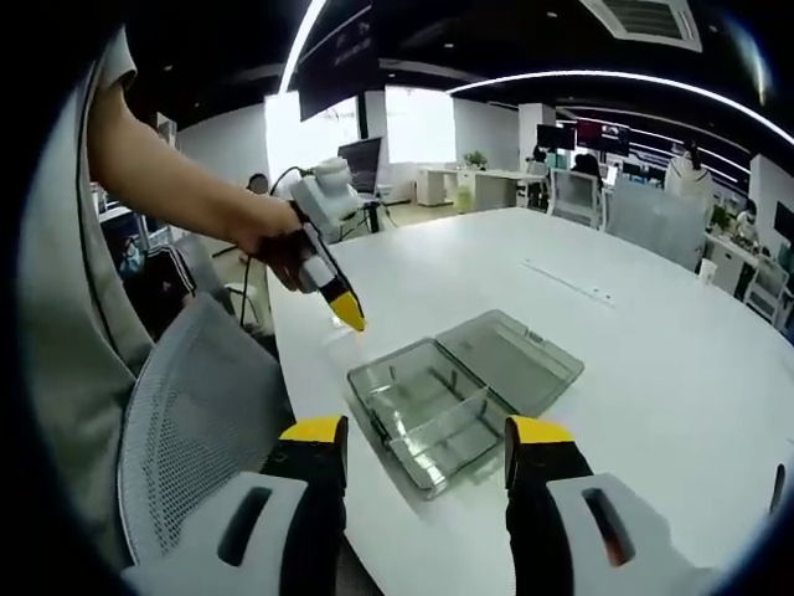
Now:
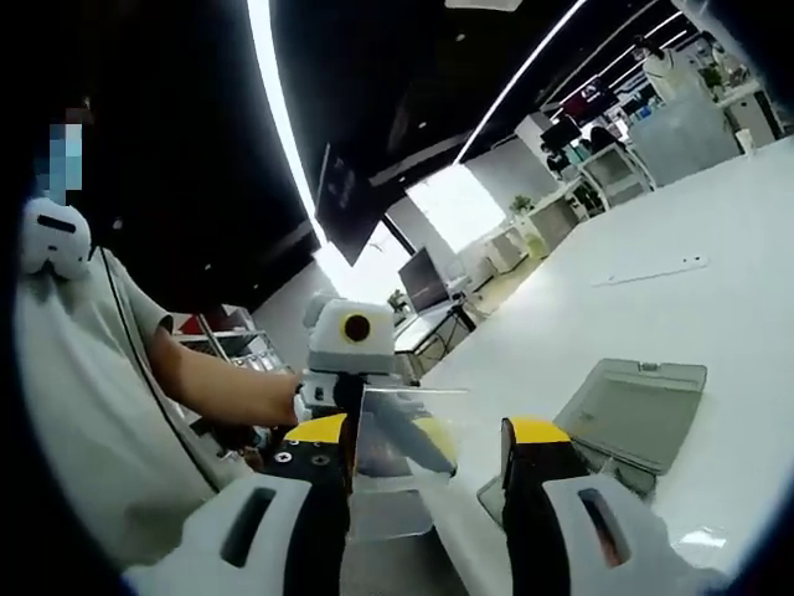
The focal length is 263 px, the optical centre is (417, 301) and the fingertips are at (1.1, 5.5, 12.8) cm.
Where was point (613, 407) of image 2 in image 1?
[491, 351]
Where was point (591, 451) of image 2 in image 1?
[464, 374]
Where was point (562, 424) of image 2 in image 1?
[445, 341]
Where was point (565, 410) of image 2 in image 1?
[449, 332]
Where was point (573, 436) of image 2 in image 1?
[455, 356]
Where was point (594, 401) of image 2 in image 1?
[477, 337]
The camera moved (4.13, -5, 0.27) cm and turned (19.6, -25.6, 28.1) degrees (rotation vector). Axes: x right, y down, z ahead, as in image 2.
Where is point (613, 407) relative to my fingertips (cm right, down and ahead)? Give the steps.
Same point in image 1: (491, 351)
Lens distortion: too large to triangulate
Depth by eye ≈ 22.2 cm
Right of the camera ≈ 22.8 cm
Down from the camera ≈ 12.3 cm
Offset = (right, down, depth) − fingertips = (22.8, 12.3, 22.2) − (1.1, 5.5, 12.8) = (21.7, 6.8, 9.4) cm
Would closing now pinch that exact spot? no
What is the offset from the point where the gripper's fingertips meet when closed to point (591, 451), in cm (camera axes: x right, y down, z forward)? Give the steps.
Same point in image 1: (464, 374)
Lens distortion: too large to triangulate
Depth by eye ≈ 18.9 cm
Right of the camera ≈ 17.6 cm
Down from the camera ≈ 15.1 cm
Offset = (right, down, depth) − fingertips = (17.6, 15.1, 18.9) − (1.1, 5.5, 12.8) = (16.5, 9.6, 6.1) cm
Would closing now pinch that exact spot? no
